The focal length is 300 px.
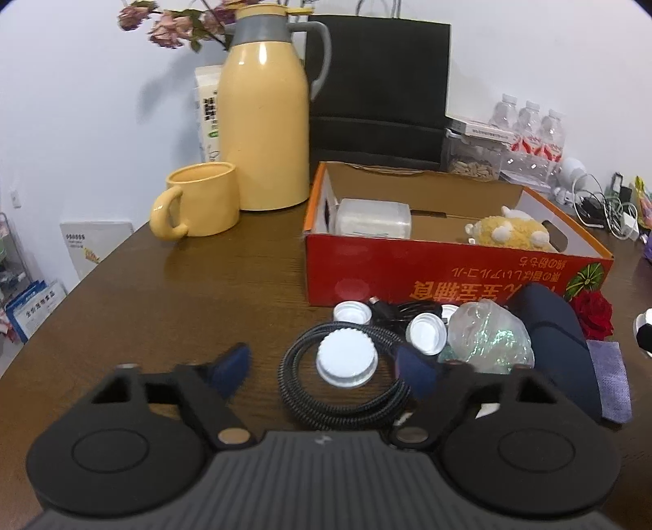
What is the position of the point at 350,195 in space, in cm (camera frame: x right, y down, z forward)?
(3.9, -11.0, 42.8)

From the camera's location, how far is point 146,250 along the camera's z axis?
34.2cm

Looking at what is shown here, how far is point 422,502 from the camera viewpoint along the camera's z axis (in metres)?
0.039

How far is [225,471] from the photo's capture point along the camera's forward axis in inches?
1.82

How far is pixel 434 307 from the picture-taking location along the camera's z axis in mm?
233

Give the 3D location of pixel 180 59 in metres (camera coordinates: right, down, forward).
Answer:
(-0.334, -0.496, 0.522)

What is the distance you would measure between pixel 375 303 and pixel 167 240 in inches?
9.96

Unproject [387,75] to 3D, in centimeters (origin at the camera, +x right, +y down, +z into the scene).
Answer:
(10.9, -33.2, 42.9)

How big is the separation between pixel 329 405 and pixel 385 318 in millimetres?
84

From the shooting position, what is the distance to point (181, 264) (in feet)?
1.034

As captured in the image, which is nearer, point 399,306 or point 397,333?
point 397,333

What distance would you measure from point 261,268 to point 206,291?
62 millimetres

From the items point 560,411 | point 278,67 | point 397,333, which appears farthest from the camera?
point 278,67

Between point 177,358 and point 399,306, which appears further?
point 399,306

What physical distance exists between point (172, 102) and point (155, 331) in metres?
0.621

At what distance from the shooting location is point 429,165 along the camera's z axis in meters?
0.497

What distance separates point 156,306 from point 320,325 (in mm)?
159

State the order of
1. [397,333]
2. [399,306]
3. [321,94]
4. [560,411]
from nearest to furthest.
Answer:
[560,411]
[397,333]
[399,306]
[321,94]

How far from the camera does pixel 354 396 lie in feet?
0.608

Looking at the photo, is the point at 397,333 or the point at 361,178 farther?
the point at 361,178

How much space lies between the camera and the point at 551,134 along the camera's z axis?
0.475m

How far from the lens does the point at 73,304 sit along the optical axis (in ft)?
0.811

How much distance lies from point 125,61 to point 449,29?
2.470ft
